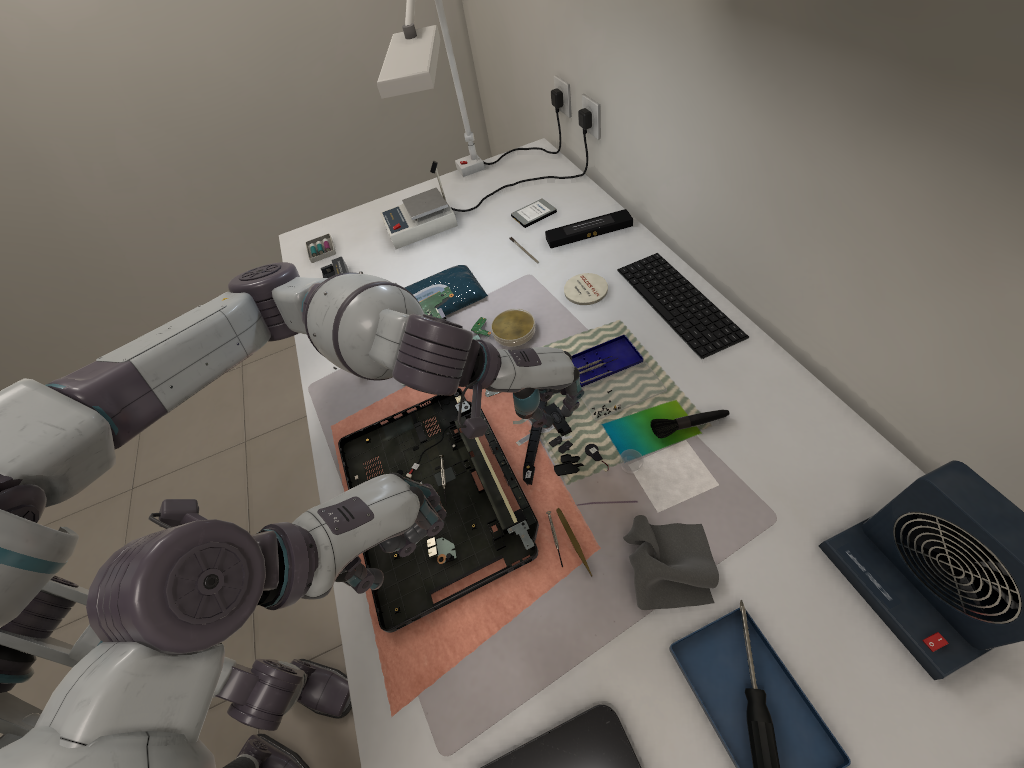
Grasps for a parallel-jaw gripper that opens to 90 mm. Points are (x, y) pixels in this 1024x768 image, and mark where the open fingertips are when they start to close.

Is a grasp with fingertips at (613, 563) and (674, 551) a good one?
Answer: Yes

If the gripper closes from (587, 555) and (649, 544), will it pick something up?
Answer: No

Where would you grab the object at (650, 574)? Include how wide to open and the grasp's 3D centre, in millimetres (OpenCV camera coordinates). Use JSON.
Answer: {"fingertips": [[619, 567], [670, 552]], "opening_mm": 76, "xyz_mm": [186, 246, 650]}

